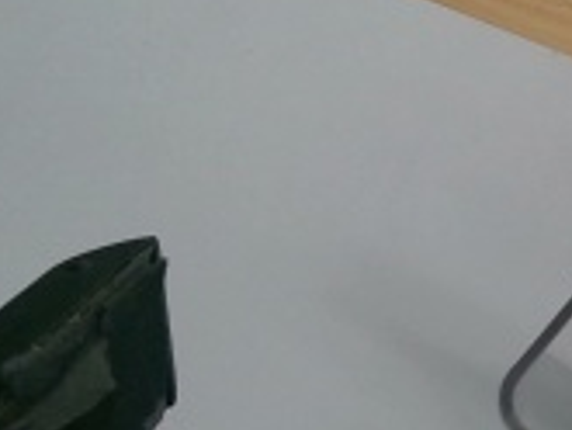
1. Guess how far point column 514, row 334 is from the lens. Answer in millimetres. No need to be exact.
223mm from the camera.
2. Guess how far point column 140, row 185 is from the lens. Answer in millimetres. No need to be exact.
307mm from the camera.
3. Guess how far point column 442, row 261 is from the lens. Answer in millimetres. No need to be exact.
247mm from the camera.
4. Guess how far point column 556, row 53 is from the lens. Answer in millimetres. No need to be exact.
296mm from the camera.
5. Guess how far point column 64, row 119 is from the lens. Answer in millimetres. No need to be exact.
344mm from the camera.
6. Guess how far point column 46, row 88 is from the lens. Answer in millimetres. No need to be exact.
362mm from the camera.
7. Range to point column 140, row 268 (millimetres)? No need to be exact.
Maybe 87mm.
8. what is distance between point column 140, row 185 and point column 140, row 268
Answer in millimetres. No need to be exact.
Roughly 224mm.
